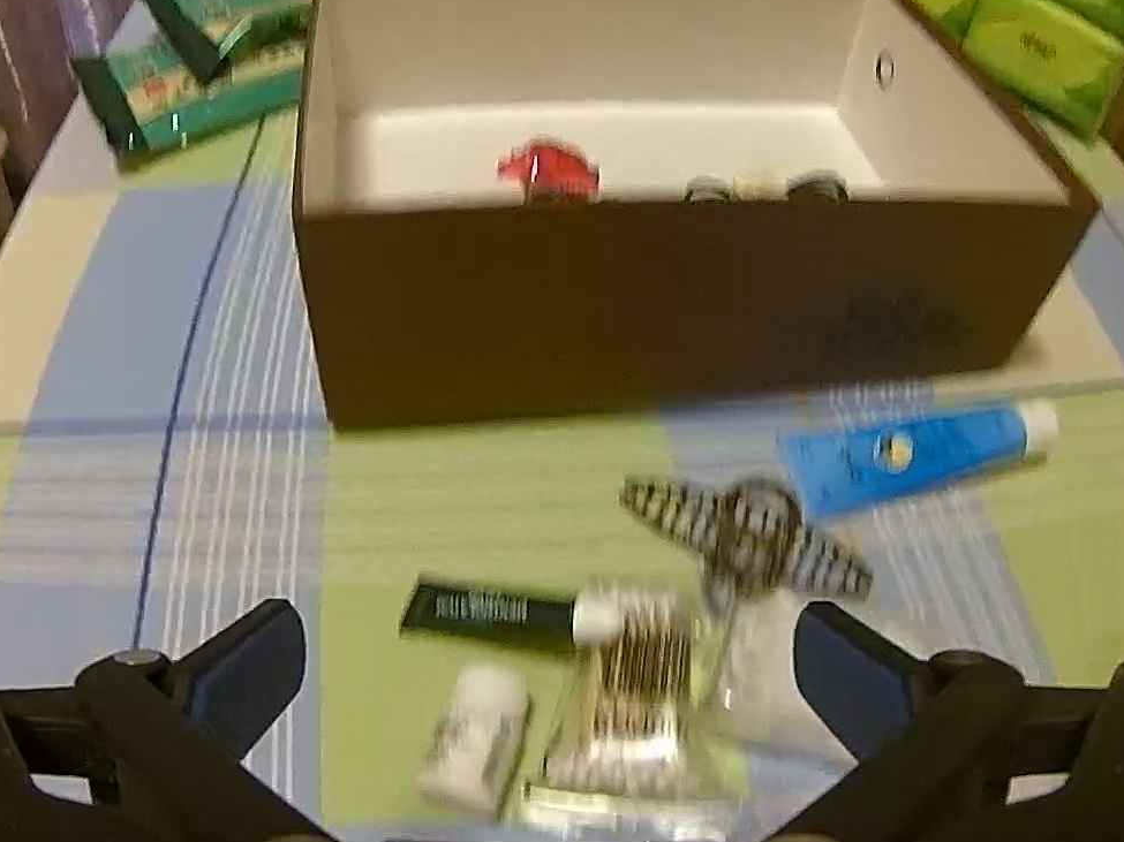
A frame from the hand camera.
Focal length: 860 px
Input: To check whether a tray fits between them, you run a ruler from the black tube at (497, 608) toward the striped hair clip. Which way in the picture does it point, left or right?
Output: right
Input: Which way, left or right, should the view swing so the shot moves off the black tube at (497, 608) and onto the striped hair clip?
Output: right
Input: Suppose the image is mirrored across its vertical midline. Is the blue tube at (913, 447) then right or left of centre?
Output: left
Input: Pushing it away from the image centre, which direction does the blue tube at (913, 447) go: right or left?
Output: right
